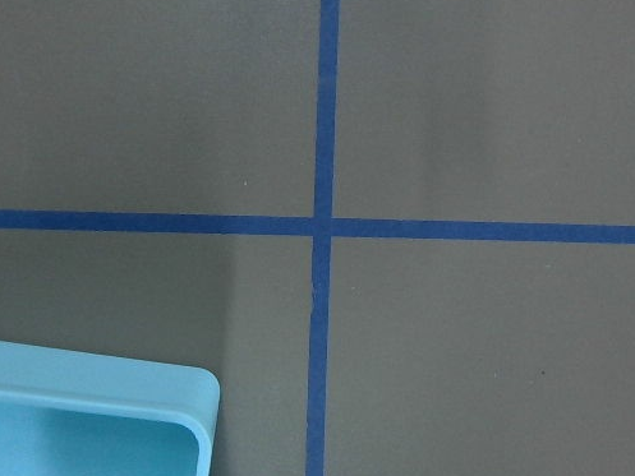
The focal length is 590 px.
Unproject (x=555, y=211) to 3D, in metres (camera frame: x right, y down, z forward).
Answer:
(0.131, -0.015, 0.325)

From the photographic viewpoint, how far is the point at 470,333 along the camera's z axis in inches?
12.81

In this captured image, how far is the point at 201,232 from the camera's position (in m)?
0.319

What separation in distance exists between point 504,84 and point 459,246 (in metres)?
0.091

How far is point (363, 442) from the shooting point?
1.066 feet

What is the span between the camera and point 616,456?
33.0 cm

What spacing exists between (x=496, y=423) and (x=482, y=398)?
0.016m

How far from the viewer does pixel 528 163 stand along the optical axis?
1.062 ft

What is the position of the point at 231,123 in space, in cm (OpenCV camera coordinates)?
(-4.6, -6.2, 31.8)

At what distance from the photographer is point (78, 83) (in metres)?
0.315

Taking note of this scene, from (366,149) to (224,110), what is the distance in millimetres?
79

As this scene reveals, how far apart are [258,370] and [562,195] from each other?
0.634ft

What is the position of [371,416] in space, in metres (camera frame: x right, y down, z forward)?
(0.030, 0.099, 0.325)

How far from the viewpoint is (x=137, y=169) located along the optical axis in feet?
1.041

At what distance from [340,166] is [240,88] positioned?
0.221 feet

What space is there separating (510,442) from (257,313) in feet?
0.523

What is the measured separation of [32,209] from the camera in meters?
0.316

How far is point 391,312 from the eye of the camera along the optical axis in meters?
0.324
